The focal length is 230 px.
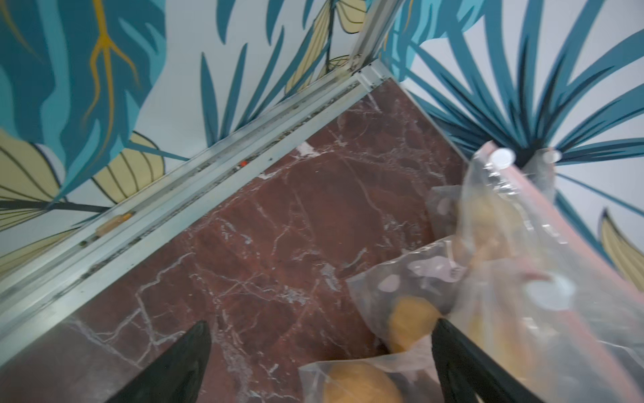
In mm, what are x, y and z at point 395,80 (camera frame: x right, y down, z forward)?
(131, -197, 395)

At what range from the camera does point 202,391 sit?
0.202 meters

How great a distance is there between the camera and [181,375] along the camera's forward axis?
0.076m

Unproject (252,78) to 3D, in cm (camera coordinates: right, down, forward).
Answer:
(-8.4, -13.9, 27.4)

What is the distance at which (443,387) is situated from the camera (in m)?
0.086

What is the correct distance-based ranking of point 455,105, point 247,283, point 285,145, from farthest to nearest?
1. point 455,105
2. point 285,145
3. point 247,283

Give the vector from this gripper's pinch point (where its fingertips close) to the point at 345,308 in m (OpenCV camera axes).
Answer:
(0.028, 0.064, 0.161)

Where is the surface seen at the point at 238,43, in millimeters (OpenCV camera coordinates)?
(-81, -144, 220)

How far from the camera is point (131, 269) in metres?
0.214

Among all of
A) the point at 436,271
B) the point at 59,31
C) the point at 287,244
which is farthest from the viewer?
the point at 287,244

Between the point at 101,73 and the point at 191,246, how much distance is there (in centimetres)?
14.9

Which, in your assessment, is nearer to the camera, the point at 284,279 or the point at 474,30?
the point at 284,279

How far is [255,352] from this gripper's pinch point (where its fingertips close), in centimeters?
16.7

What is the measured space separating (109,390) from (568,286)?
0.385 metres

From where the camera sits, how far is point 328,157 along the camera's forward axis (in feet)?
1.008

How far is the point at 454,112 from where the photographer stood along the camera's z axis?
1.239 ft

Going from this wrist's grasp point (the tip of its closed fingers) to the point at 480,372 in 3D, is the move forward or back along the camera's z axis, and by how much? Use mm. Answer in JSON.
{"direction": "back", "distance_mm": 28}

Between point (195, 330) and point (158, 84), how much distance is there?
0.196 m

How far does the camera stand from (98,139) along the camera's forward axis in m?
0.189

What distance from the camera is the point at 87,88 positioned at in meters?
0.154

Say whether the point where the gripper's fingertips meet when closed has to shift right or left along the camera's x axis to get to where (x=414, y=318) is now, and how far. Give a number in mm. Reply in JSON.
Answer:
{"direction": "right", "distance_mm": 93}

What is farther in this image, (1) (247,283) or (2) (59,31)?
(1) (247,283)

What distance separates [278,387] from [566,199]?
0.461 m

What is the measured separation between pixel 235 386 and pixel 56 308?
167mm

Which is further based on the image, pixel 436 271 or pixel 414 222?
pixel 414 222

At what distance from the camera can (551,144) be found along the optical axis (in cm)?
31.3

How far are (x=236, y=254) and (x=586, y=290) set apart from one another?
0.310 metres
